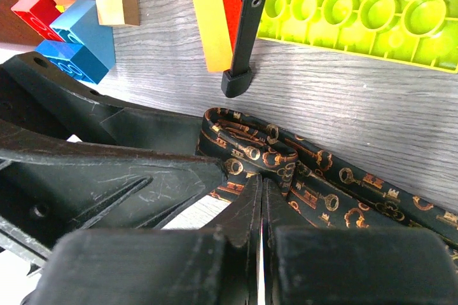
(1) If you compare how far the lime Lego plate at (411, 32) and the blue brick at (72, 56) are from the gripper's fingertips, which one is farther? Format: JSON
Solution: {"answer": "blue brick"}
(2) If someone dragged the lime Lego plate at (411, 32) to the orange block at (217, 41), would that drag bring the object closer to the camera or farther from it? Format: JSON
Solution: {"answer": "farther"}
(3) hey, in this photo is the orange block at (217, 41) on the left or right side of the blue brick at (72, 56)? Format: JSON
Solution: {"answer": "right"}
